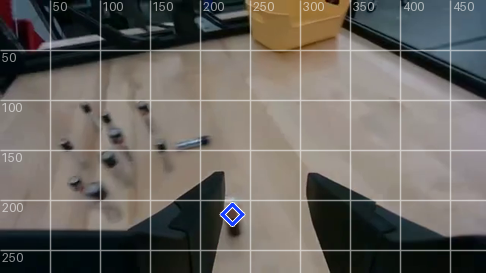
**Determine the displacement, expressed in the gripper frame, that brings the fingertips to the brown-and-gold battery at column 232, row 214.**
Estimate: 2.0 centimetres left, 7.3 centimetres down and 6.9 centimetres forward.

